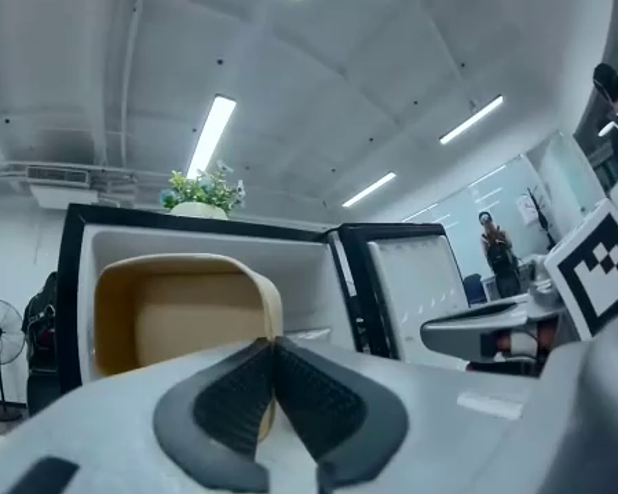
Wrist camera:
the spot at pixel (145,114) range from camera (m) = 1.82
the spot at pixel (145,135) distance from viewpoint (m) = 2.08
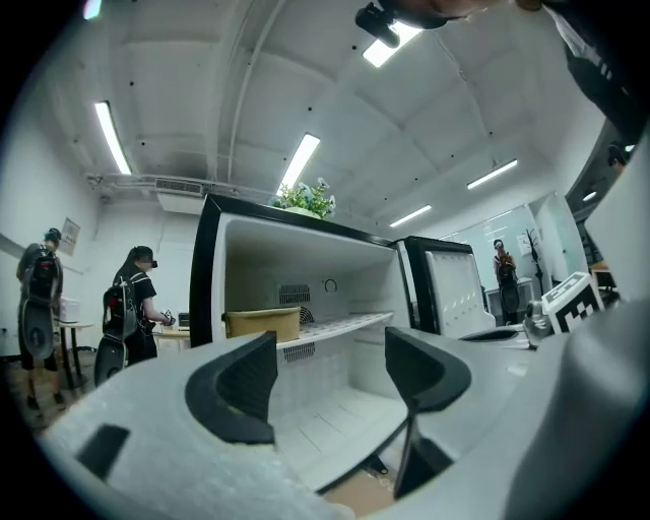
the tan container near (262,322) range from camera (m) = 0.18
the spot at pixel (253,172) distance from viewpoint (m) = 2.70
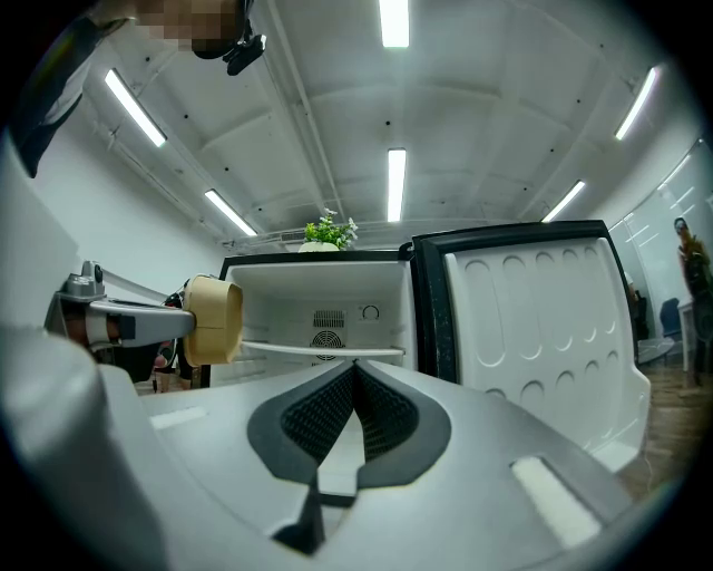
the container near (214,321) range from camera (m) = 0.14
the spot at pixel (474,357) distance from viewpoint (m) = 0.17
